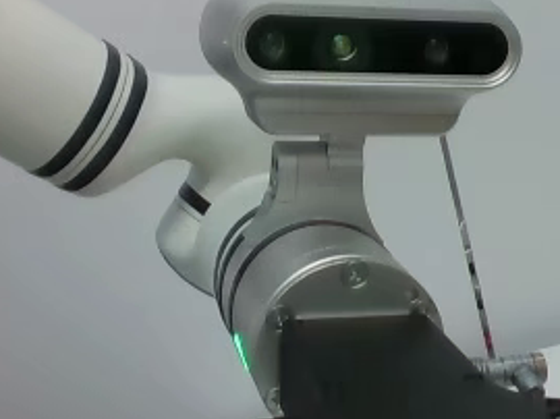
Query: Is the point at <108, 96> nearer than 40 in to the camera or not? Return a boolean.
Result: True
Query: depth check: the point at <552, 185> vs the point at <187, 125>, which is farther
Tell me briefly.
Result: The point at <552, 185>, I'd say.
Query: How far does the camera sit from the point at <13, 175> in inches? A rough figure will do. Answer in a sentence.
Result: Its depth is about 31 in.
Query: Tell me the distance from the camera to the point at <488, 117>. In inches, please. A rough figure will do. Answer in a sentence.
Result: Its depth is about 32 in.
Query: How long would a straight line from the point at <552, 185> to the point at <15, 243> be in inches? A rough figure will do. Tell me briefly.
Result: Looks like 13 in.
Query: So how far away from us is the point at <1, 301> in this picture in inches? A rough figure will do. Answer in a sentence.
Result: That's 32 in.
Query: Work out how far the point at <15, 243> is from the camera's viewpoint. In inches, please. A rough figure will do. Answer in a sentence.
Result: It's 31 in away.
